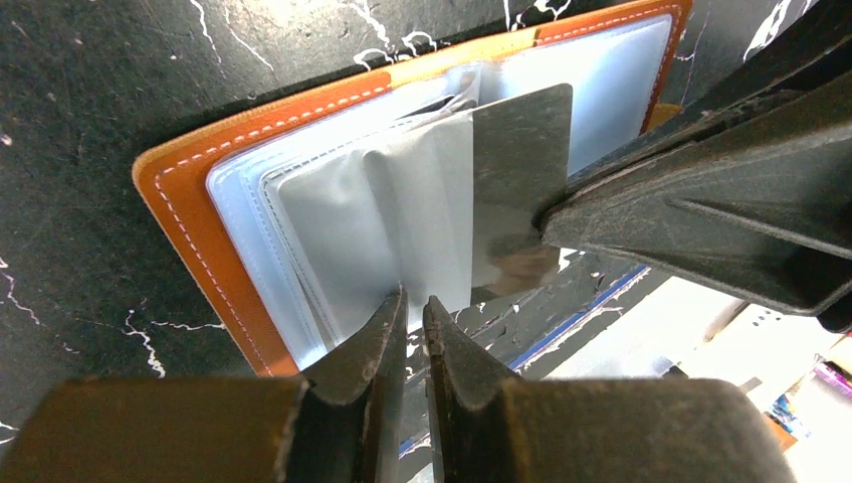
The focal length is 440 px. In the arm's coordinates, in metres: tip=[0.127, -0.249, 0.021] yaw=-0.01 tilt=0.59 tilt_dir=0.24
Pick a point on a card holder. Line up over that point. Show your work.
Card holder: at (173, 168)
Going straight down, the gripper lands at: (410, 296)
Offset right in the picture ≈ -0.053 m
Offset up in the picture ≈ 0.066 m
Picture right, in the arm's axes = (cos(yaw), sin(yaw)) = (cos(-0.01), sin(-0.01)) = (1.000, -0.010)
Picture up, in the arm's axes = (-sin(yaw), cos(yaw)) = (0.010, 1.000)
Move = offset right · picture right + offset up · picture up = -0.053 · (1.000, -0.010) + 0.066 · (0.010, 1.000) = (-0.052, 0.067) m
New position = tip + move = (0.127, -0.249) + (-0.052, 0.067) = (0.075, -0.182) m
Length of the move = √((-0.052)² + 0.067²) = 0.085 m
Lined up to begin with (within 0.02 m)? 0.085 ≥ 0.02, so no
